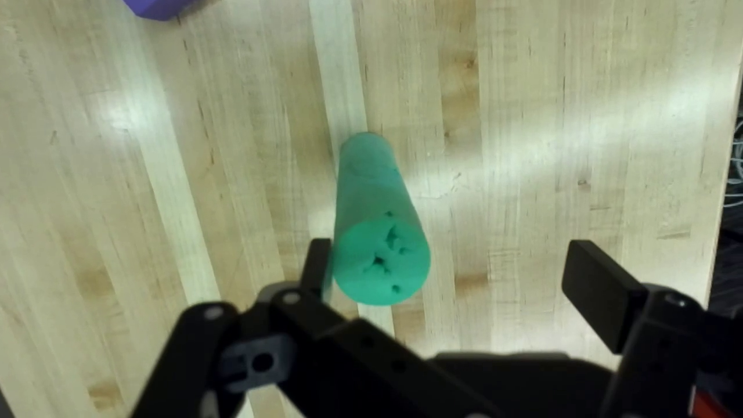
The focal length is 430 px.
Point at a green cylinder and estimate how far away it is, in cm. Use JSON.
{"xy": [380, 245], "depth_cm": 15.7}
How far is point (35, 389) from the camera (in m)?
0.363
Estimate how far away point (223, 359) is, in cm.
9.6
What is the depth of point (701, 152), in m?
0.310
